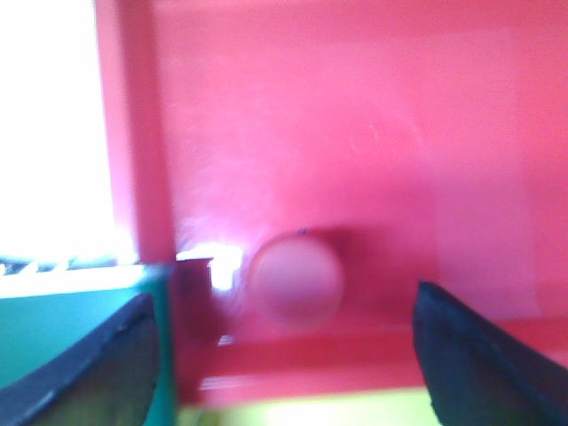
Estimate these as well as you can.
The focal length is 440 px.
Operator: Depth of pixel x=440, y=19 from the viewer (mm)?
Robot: 243 millimeters
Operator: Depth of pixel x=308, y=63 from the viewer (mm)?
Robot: 244 millimeters
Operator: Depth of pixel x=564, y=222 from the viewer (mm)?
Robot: 239 millimeters
